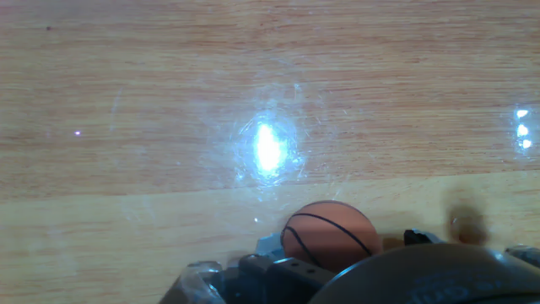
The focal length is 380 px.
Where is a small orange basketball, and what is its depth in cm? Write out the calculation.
Location: (331, 239)
Edges: (285, 255), (366, 218)
Size in pixels = √((366 − 285)² + (255 − 218)²) = 89 px
Real size ≈ 6.1 cm
Depth = focal length × real size ÷ size in pixels = 380 × 6.1 ÷ 89 = 26.0 cm
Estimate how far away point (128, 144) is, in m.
0.267
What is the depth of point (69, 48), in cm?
27.4
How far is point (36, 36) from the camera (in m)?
0.275
